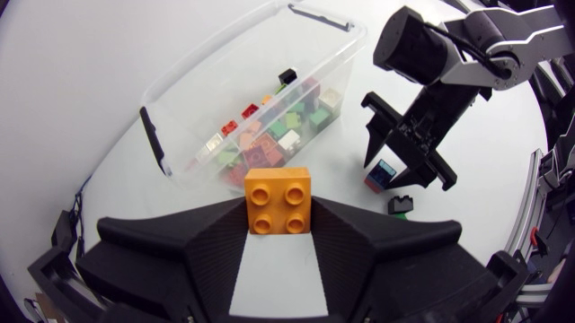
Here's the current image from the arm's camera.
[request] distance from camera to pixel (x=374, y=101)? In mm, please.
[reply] 232
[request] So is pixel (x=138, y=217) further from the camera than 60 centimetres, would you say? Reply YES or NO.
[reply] NO
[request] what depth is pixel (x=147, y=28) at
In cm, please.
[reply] 37.4
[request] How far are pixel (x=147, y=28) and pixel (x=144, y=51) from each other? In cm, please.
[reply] 6.6
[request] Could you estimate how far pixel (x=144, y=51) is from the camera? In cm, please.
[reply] 41.0
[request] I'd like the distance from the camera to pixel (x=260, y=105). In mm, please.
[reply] 416
